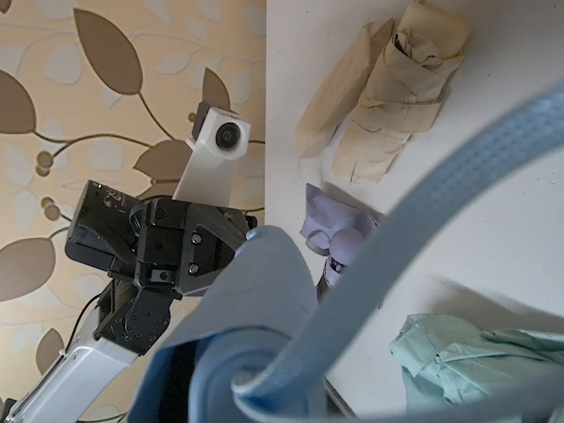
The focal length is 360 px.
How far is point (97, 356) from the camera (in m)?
0.367
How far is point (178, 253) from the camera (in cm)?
31.6
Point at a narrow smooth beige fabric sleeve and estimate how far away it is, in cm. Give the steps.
Position in the image: (329, 108)
Endpoints: (298, 152), (391, 18)
Apparent span = √((391 − 298)² + (152 − 18)²) = 163 px
Physical span ≈ 17.6 cm
Depth = focal length × physical span ÷ apparent span = 360 × 17.6 ÷ 163 = 38.9 cm
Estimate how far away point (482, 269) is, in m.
0.287
